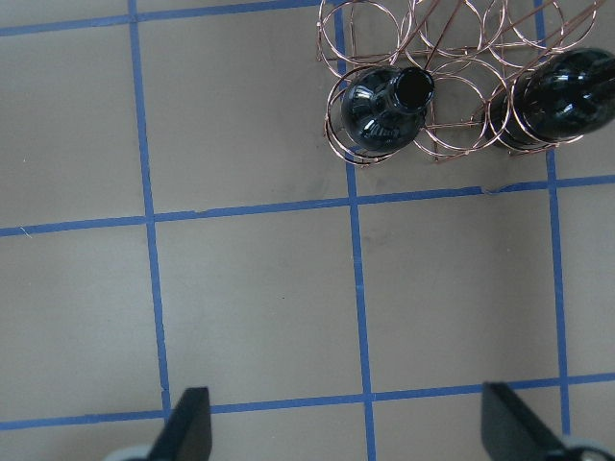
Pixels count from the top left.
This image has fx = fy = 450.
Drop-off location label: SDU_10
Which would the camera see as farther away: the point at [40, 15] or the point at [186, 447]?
the point at [40, 15]

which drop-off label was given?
The drop-off label is SDU_10.

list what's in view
copper wire rack, two dark bottles, gripper fingers

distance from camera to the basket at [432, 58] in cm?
about 52.3 centimetres

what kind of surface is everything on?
grey tiles with blue lines

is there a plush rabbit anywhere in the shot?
No, there's no plush rabbit in view.

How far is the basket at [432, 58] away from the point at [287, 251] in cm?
about 28.4 centimetres

